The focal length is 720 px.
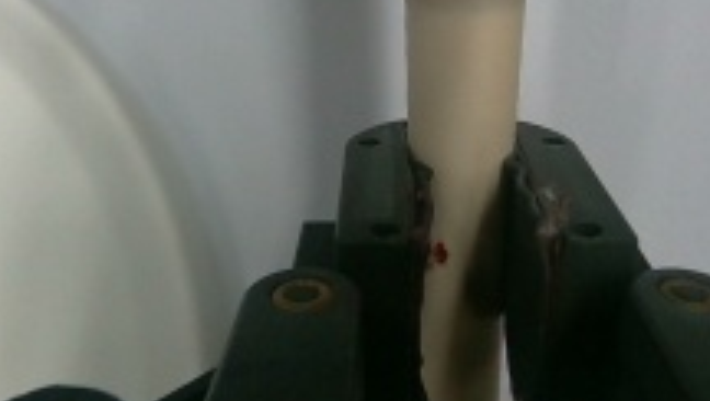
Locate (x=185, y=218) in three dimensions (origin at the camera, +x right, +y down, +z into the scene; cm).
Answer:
(-3.6, 0.4, 15.4)

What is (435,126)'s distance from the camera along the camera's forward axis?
0.290 ft

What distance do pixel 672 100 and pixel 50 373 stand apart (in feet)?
0.463

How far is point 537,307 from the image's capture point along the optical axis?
3.19 inches

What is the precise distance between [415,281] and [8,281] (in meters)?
0.109

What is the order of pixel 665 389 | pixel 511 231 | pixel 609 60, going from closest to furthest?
pixel 665 389 → pixel 511 231 → pixel 609 60

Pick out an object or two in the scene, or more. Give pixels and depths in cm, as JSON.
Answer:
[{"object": "wooden stick", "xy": [461, 64], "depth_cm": 8.2}]

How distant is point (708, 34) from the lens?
14.5 centimetres

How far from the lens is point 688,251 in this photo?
0.473 ft

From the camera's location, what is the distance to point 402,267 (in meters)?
0.078

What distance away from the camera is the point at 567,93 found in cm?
14.9

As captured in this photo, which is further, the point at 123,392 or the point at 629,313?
the point at 123,392

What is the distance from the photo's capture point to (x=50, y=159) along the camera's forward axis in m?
0.153

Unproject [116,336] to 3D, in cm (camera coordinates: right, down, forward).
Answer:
(-4.9, 2.8, 15.0)

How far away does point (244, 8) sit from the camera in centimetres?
16.0

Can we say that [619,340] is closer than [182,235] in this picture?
Yes

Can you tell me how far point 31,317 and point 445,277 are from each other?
9.9cm
